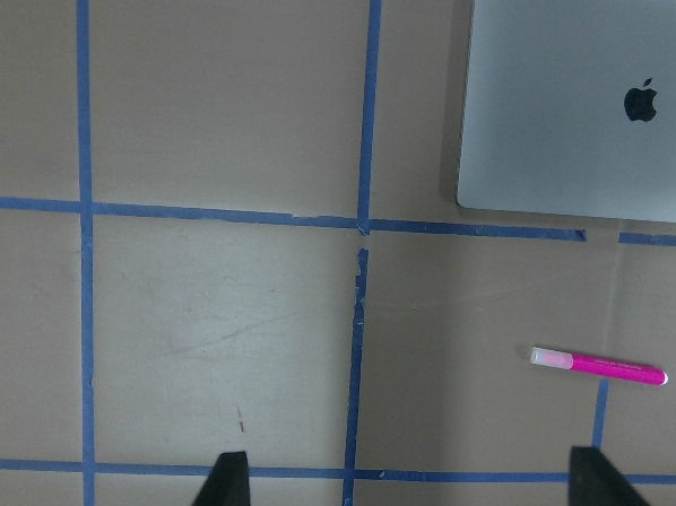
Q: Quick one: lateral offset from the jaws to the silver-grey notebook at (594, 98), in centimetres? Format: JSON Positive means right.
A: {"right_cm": 18.7}
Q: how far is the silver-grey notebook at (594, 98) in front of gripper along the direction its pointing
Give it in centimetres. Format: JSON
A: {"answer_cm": 31.4}
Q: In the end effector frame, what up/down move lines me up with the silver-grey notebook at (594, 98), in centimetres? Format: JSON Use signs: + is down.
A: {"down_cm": -17.7}
